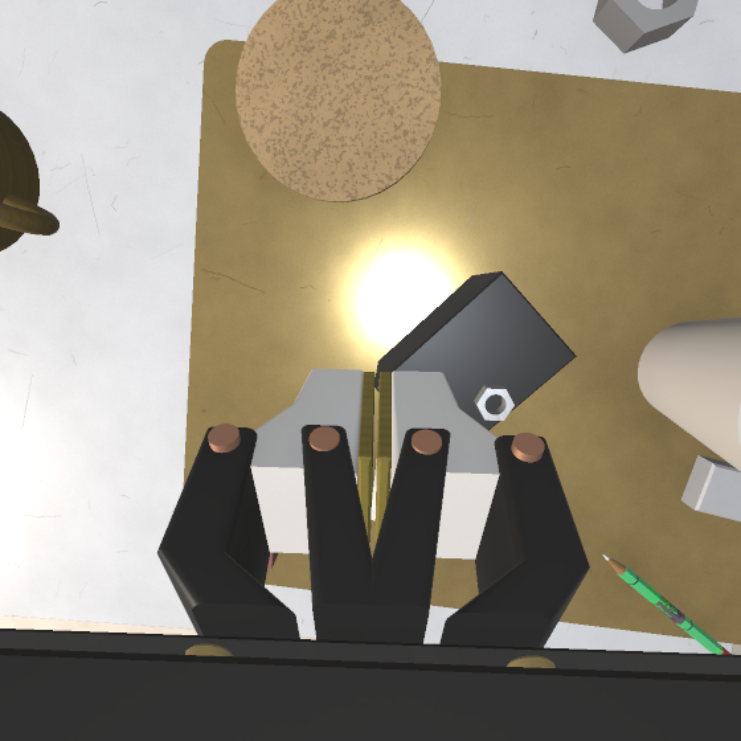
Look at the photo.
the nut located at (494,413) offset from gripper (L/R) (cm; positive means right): 5
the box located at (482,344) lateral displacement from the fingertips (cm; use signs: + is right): 4
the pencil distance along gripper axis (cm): 7
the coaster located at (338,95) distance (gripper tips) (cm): 21
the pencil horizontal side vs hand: right
